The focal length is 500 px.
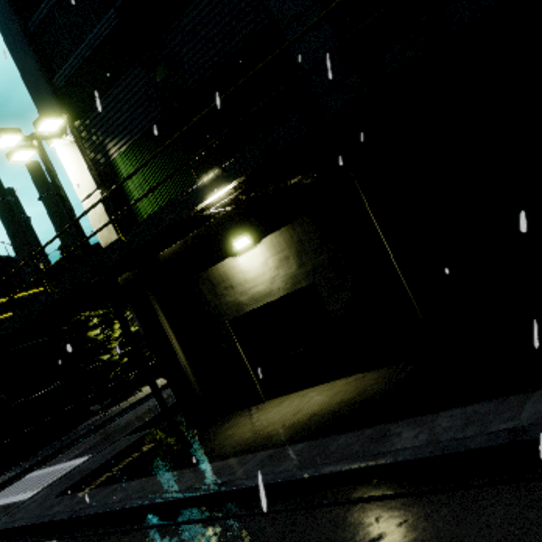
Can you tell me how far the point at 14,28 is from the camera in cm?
1466

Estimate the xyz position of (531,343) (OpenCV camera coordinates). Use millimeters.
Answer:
(4395, 1240, 8419)

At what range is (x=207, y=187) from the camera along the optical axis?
350 inches

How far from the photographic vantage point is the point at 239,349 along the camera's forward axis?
525 inches

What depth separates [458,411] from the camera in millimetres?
7130

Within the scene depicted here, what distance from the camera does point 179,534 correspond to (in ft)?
26.8

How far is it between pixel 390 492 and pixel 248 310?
7164mm

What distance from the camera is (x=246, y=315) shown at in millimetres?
13136

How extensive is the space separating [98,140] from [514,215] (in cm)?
1098

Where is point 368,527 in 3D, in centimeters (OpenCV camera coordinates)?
(115, 304, 586)

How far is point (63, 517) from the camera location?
11400 mm

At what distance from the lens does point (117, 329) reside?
39.5m

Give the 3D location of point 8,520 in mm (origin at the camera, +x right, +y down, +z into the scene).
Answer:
(-7368, 7040, 13824)

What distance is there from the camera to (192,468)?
1054 cm
